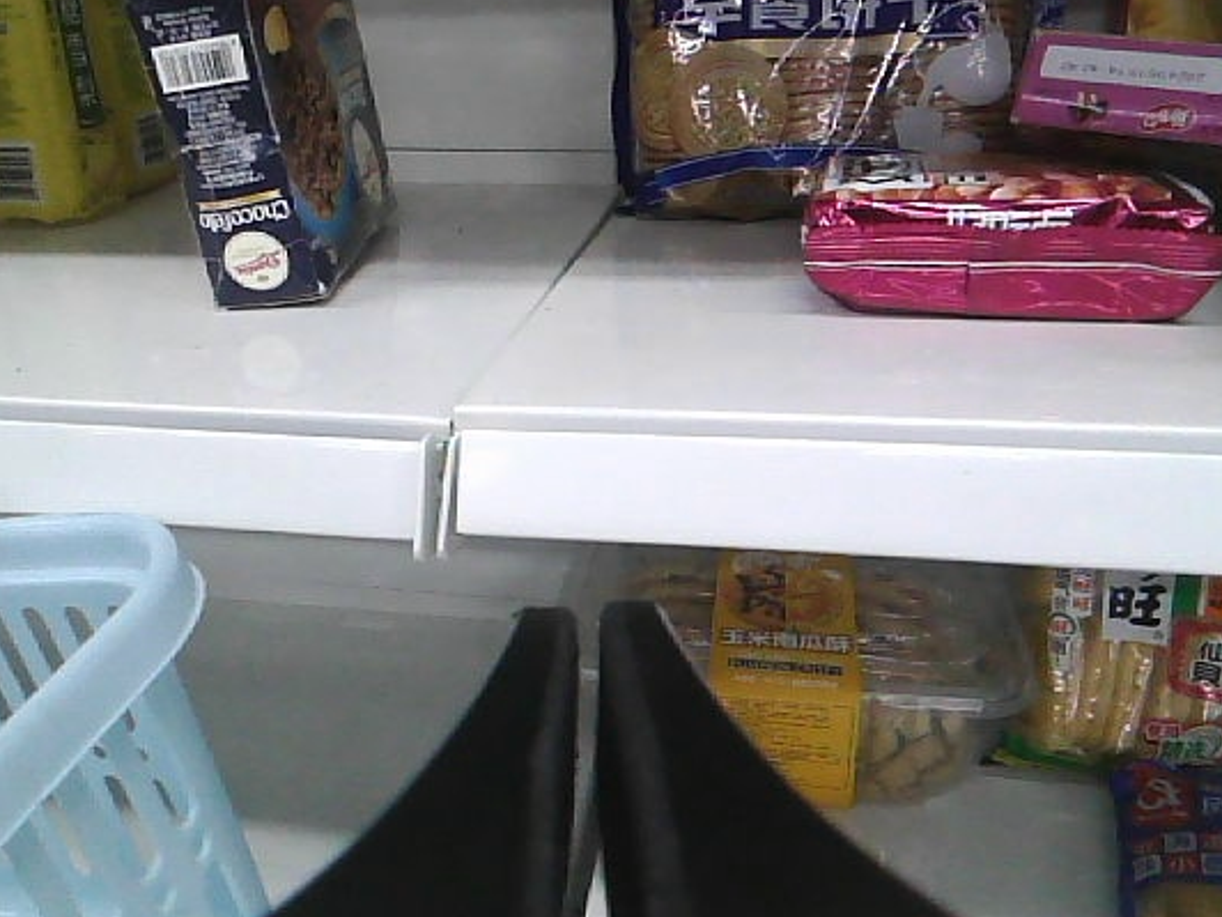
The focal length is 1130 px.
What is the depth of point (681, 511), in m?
0.295
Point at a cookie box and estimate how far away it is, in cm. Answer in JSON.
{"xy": [251, 40], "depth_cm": 39.0}
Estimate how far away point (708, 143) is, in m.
0.512
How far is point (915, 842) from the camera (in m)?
0.566
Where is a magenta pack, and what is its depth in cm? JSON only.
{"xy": [1216, 95], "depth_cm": 37.8}
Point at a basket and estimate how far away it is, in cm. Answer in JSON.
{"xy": [83, 780], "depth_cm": 27.8}
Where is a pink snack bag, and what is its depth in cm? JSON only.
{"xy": [1002, 235], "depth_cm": 34.8}
